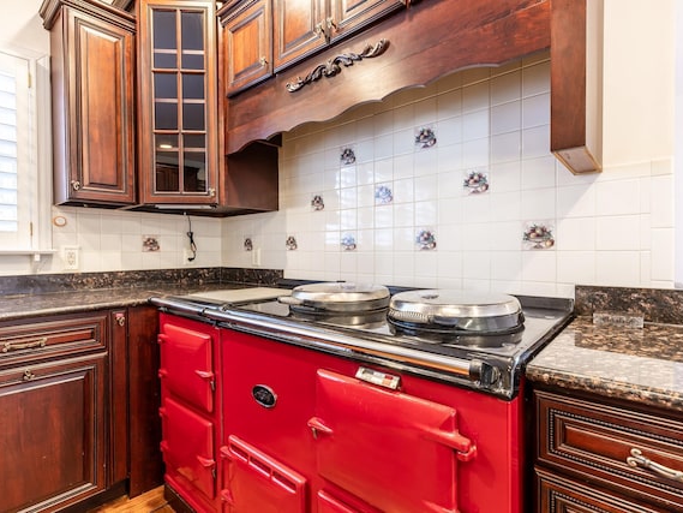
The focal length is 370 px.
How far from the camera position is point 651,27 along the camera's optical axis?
42.3 inches

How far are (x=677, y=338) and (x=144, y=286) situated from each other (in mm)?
2348

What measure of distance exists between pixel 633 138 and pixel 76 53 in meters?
2.30

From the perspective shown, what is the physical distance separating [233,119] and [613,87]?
156 cm

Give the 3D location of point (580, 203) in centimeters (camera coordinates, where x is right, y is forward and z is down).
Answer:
(77, 119, -17)

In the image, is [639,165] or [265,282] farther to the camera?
[265,282]

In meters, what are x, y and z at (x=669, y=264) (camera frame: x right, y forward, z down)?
(0.94, 1.05, 0.02)

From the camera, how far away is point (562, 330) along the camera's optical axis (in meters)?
1.00

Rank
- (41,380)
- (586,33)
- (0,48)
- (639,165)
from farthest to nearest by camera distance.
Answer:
(0,48) → (41,380) → (639,165) → (586,33)

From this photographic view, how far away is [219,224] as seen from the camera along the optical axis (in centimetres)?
257

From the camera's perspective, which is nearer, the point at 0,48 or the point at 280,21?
the point at 280,21

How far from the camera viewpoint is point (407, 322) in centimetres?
94

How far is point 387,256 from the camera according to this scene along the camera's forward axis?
1.69 metres

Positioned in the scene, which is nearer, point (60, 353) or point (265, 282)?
point (60, 353)

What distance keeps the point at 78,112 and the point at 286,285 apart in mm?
1302

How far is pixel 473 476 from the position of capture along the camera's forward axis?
2.38 feet

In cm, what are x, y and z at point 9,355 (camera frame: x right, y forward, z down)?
(-122, 136, 36)

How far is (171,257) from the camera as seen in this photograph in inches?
92.8

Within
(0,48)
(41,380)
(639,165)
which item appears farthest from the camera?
(0,48)

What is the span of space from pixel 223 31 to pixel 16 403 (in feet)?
6.02

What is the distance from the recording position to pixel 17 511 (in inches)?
55.2

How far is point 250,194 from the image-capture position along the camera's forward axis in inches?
79.8

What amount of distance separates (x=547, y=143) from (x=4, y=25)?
255cm
